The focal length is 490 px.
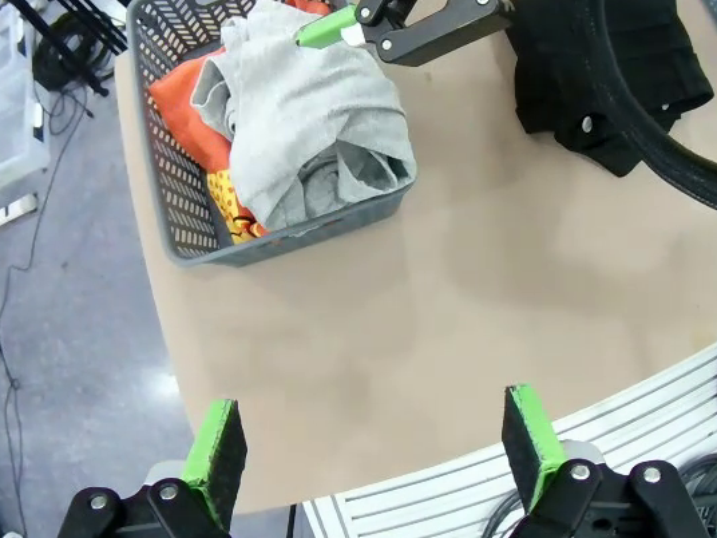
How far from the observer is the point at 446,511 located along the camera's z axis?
0.615 m

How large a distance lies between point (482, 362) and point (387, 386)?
103mm

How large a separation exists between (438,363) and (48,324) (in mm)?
1539

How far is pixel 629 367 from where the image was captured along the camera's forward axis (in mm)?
478

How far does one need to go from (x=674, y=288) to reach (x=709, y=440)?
1.097 feet

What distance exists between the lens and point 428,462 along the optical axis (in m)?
0.489

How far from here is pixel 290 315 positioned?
51.2 cm

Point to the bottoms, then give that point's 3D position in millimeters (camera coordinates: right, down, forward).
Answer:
(650, 42), at (325, -250, 425)

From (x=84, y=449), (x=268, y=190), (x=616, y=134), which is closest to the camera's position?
(x=268, y=190)

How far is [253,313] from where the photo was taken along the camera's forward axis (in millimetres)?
515

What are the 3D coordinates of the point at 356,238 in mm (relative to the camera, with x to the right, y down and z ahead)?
(-2, -32, 513)

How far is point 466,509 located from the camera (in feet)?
2.013

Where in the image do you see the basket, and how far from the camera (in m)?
(177, 216), 0.426 m

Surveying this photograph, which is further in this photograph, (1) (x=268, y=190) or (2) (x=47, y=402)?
(2) (x=47, y=402)

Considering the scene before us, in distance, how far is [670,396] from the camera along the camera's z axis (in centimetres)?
60.4

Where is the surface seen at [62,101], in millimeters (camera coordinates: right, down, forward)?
(-1152, -637, 1546)

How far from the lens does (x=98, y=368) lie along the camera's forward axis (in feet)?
4.730

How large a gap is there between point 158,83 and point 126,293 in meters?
1.202

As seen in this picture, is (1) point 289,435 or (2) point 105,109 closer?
(1) point 289,435
